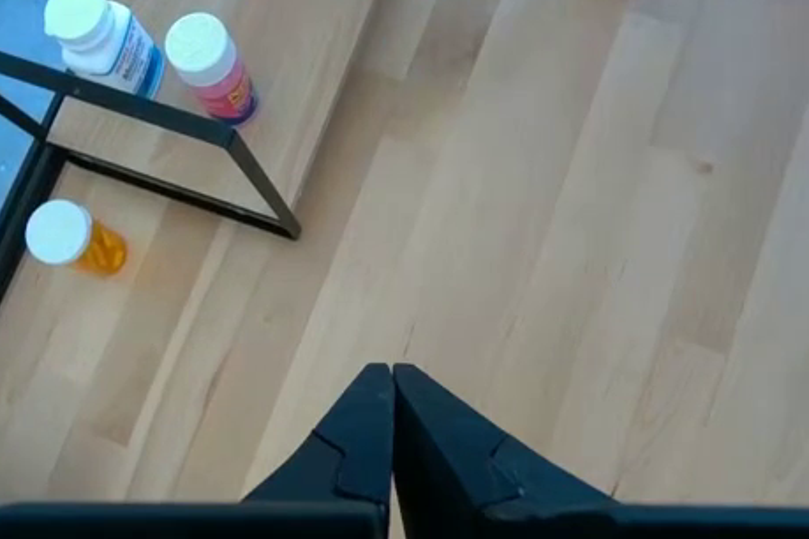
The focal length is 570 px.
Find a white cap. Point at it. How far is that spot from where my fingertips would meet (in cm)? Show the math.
Where the fingertips would meet: pixel (386, 399), depth ≈ 11.0 cm
White cap: pixel (57, 231), depth ≈ 39.4 cm
Forward = object depth - fingertip depth = 39.4 - 11.0 = 28.4 cm
Right of the fingertips ≈ -20.2 cm
Down from the fingertips ≈ -6.6 cm
Distance = sqrt(forward^2 + right^2 + down^2) = sqrt(28.4^2 + (-20.2)^2 + (-6.6)^2) = 35.5 cm
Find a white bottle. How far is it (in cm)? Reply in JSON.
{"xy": [111, 55], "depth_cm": 35.7}
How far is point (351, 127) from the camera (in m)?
0.448
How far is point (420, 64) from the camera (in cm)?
45.0
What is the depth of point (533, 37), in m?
0.443
